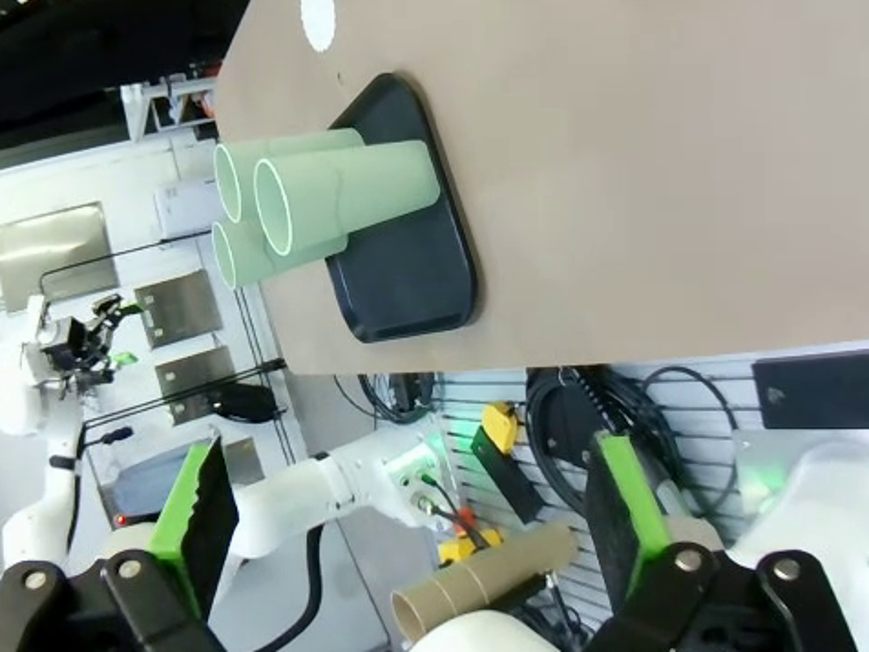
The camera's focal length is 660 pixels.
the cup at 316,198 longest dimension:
0.169 metres.
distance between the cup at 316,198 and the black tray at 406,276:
0.209 metres.
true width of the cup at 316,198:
0.071 metres.
